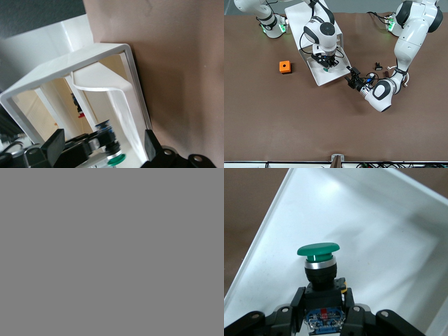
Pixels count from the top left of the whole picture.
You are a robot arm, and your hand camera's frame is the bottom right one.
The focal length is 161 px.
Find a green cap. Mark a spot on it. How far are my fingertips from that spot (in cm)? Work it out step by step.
Where the fingertips would meet: at (324, 295), depth: about 16.4 cm
Green cap: at (318, 250), depth: about 14.4 cm
Forward = object depth - fingertip depth = 14.4 - 16.4 = -2.0 cm
Right of the fingertips: about -0.4 cm
Down from the fingertips: about -4.8 cm
Total distance = sqrt(forward^2 + right^2 + down^2) = sqrt((-2.0)^2 + (-0.4)^2 + (-4.8)^2) = 5.2 cm
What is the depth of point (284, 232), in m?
0.206
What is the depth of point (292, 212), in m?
0.210
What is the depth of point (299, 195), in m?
0.213
